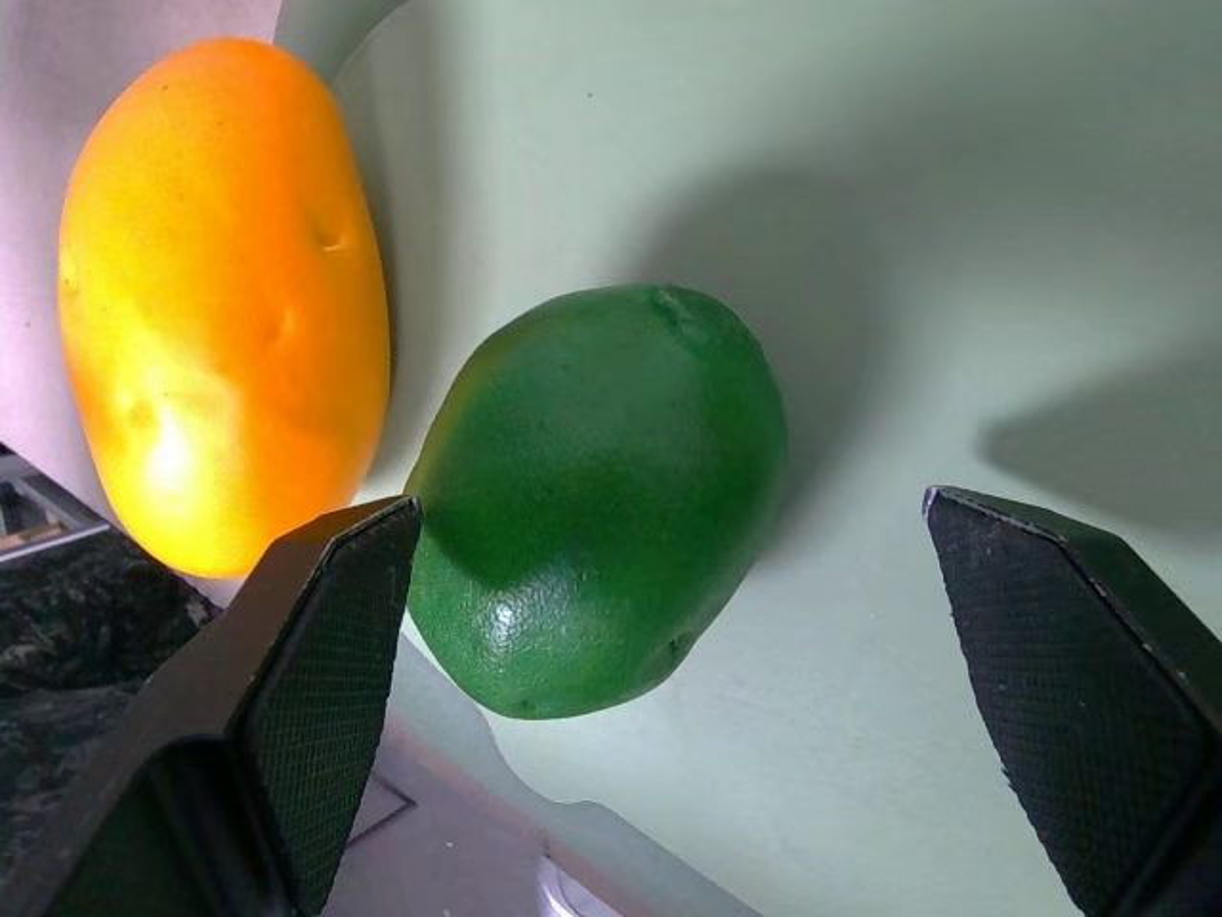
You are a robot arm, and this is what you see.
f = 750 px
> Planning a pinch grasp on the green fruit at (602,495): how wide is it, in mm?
51 millimeters
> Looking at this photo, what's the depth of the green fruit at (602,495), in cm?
9.4 centimeters
